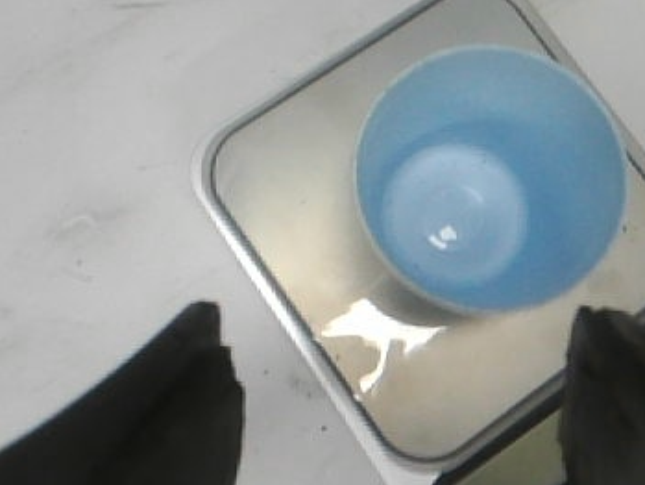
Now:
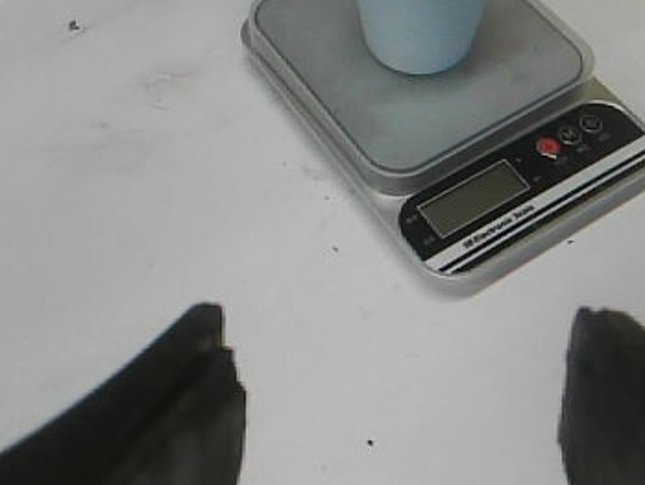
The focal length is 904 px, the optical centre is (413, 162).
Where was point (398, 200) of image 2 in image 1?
[425, 480]
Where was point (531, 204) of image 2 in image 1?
hidden
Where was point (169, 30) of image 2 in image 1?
[83, 129]
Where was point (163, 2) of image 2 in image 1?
[70, 74]
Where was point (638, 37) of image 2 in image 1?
out of view
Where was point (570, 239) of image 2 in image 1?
out of view
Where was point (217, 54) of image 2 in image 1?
[157, 174]
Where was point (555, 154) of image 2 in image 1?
hidden
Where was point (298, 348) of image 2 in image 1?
out of view
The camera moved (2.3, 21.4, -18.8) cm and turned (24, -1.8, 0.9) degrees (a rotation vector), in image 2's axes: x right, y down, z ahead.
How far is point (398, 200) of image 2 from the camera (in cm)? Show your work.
Match in image 1: (425, 480)
Lens distortion: small
Without the rotation = (425, 480) rotated by (-24, 1.8, -0.9) degrees = (472, 1017)
Disparity in y = 1017 - 200 = 817 px
Pixels from centre = 1017 - 162 = 855 px
Depth = (focal length * move down - pixels from centre * move ahead) / disparity = (904 * 21.4 - 855 * (-18.8)) / 817 = (19345.6 - (-16074)) / 817 = 35419.6 / 817 = 43.4 cm
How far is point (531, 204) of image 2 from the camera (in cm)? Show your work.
Match in image 1: hidden, so can't triangulate
Estimated depth: about 43.7 cm
